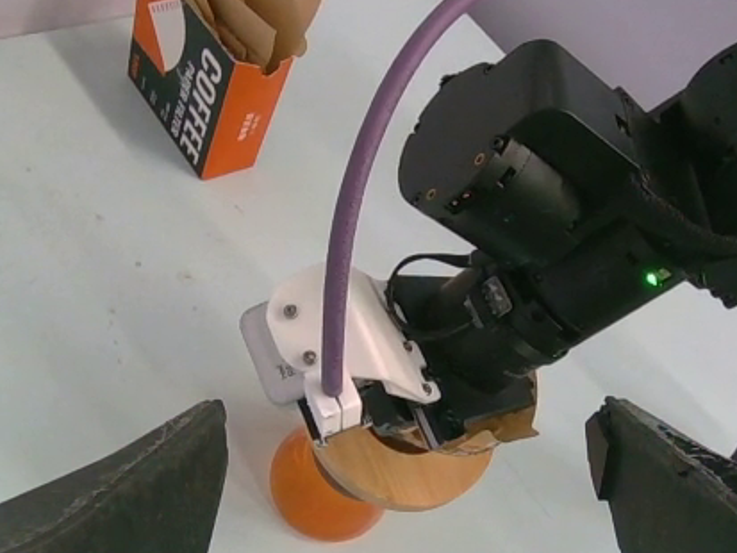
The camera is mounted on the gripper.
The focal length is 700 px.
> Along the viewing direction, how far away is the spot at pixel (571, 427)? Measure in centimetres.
62.1 cm
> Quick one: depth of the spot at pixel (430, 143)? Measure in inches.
9.7 in
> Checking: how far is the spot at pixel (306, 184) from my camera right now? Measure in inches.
26.3 in
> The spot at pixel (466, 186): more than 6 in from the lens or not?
yep
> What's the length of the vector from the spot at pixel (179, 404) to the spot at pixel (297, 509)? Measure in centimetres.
11.5 cm
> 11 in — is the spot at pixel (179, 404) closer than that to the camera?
nope
